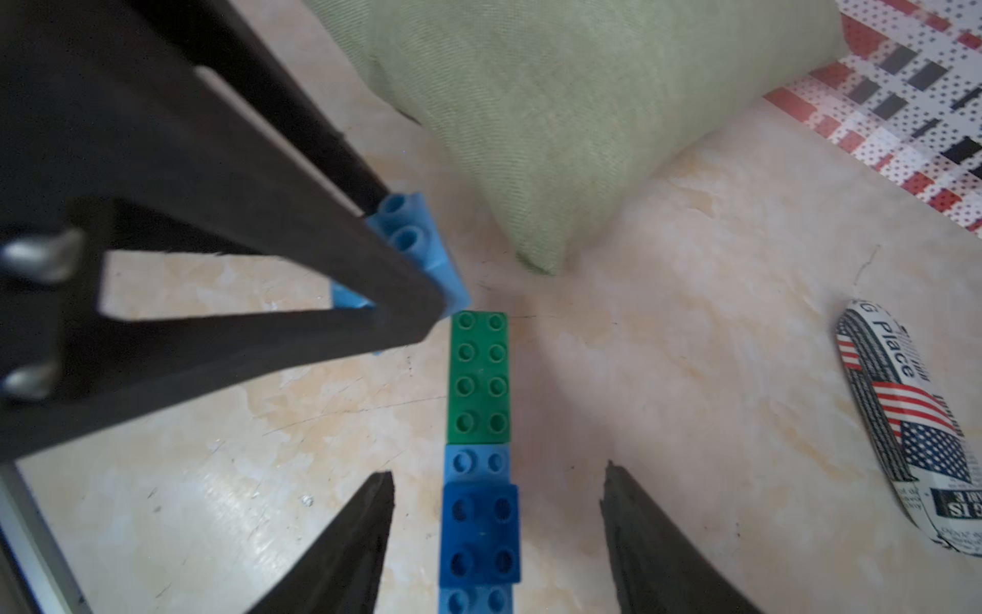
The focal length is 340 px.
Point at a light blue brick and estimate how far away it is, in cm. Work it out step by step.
Location: (472, 461)
Edge pixels: (444, 464), (510, 464)
Apparent size = 510 - 444 = 66 px
True size ≈ 3.1 cm
Depth = focal length * true size / apparent size = 340 * 3.1 / 66 = 16.0 cm
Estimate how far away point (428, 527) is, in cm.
21.7
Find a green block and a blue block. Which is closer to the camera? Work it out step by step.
Green block: pixel (478, 406), depth ≈ 17.3 cm
Blue block: pixel (478, 538), depth ≈ 14.0 cm
Comparison: 14.0 < 17.3
Answer: blue block
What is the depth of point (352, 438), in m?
0.23
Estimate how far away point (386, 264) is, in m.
0.07
